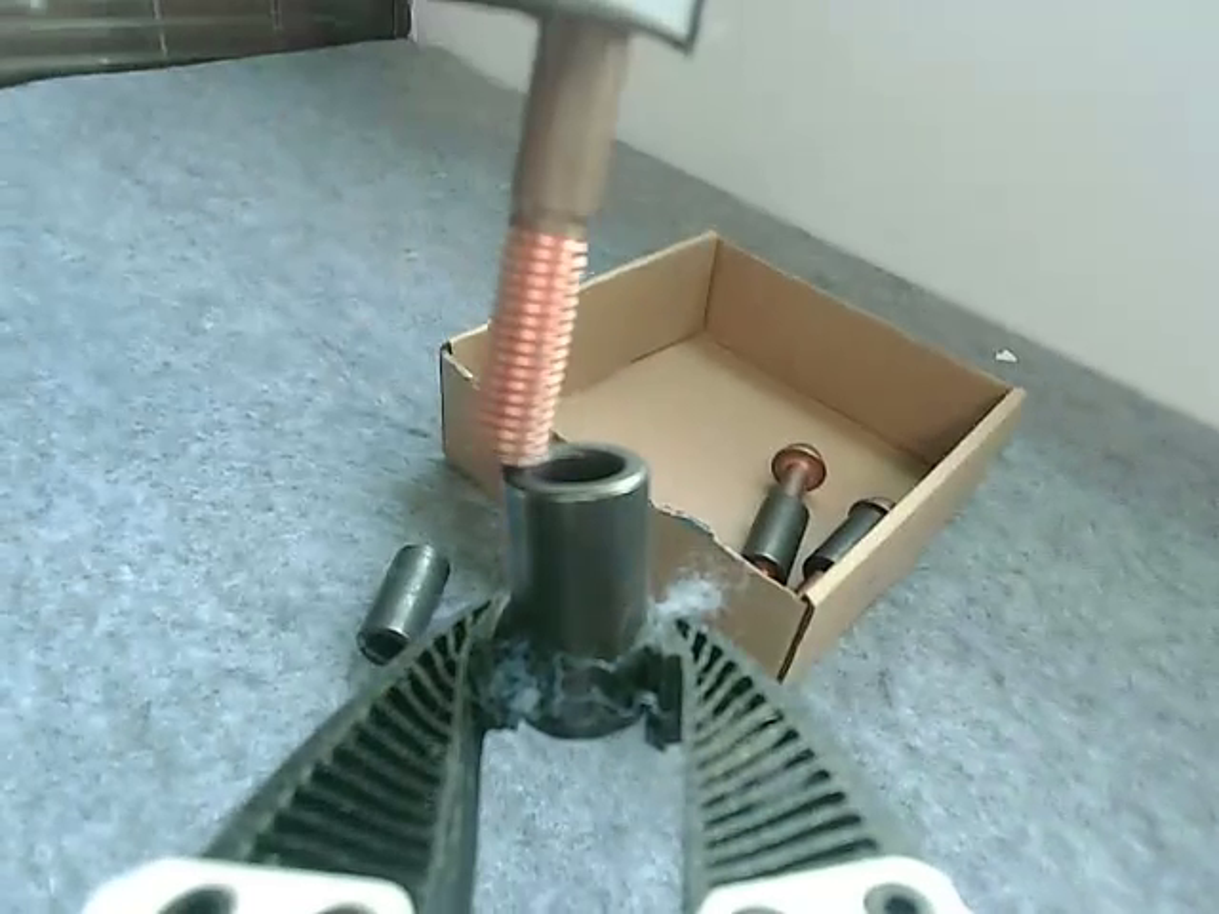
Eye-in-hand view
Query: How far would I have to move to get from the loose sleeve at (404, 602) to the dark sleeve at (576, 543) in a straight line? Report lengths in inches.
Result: Approximately 6.6 inches
